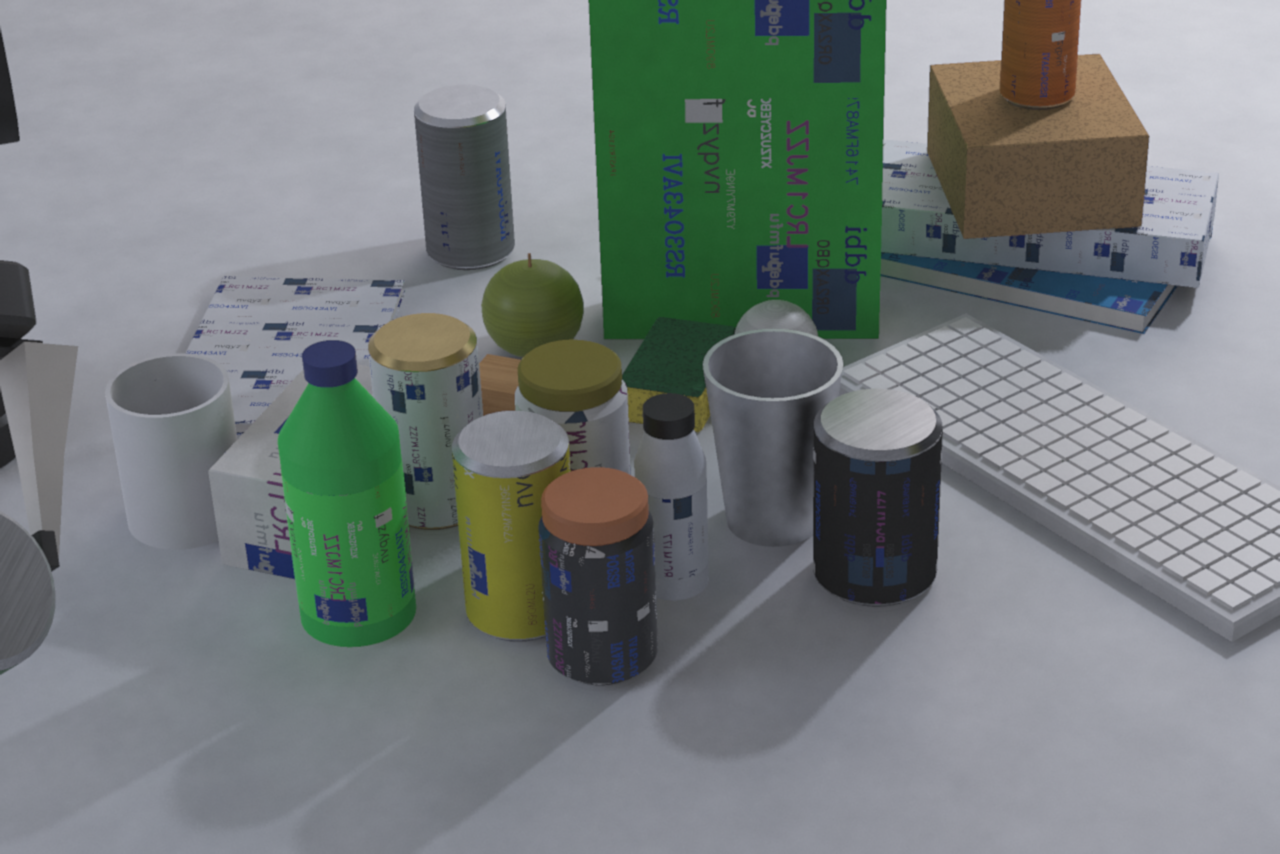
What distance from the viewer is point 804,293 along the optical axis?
1.70 metres

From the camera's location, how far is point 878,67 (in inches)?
63.34

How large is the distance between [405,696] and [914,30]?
0.98 m

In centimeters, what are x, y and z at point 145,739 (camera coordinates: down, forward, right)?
(17.3, 137.8, -27.4)

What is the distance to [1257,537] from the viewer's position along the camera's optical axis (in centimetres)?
147.8

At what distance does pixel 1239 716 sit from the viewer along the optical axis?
1.36 meters

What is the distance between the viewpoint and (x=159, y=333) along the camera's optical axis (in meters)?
1.76

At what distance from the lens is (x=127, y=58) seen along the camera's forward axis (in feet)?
7.10

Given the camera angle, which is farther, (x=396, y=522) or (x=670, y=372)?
(x=670, y=372)

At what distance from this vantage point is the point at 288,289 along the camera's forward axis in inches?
70.30

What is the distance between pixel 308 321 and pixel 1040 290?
51.4 cm

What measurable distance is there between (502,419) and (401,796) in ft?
0.74

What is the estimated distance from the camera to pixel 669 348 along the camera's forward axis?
1.65m

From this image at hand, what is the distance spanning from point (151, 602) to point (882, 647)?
436 mm

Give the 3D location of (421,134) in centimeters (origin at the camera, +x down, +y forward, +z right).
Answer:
(-20.9, 177.3, -15.6)

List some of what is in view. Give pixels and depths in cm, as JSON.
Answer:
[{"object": "jar", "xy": [598, 576], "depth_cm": 135.7}]

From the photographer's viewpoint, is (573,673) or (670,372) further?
(670,372)
